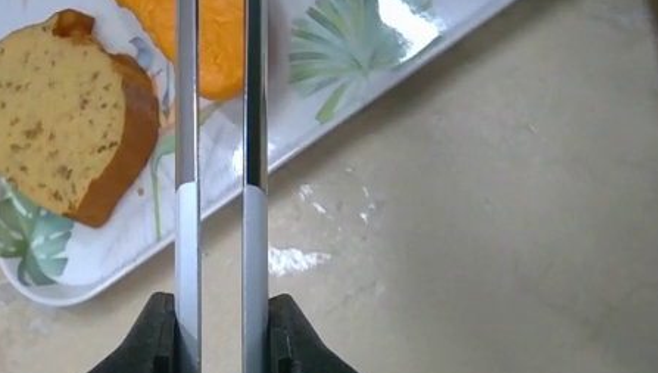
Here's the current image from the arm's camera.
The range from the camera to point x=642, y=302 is 254 millimetres.
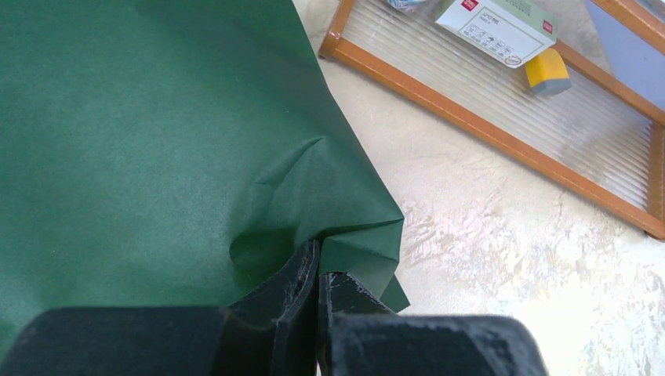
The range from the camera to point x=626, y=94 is 463 millimetres.
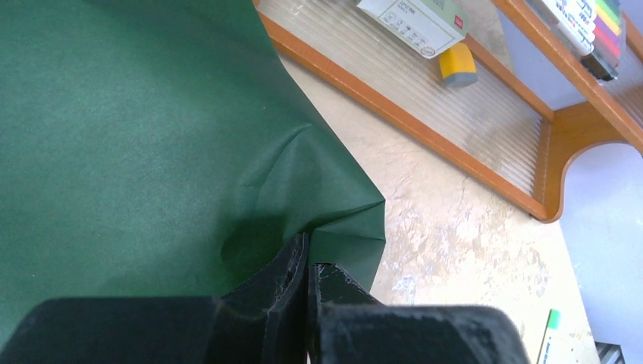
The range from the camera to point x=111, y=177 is 181 millimetres.
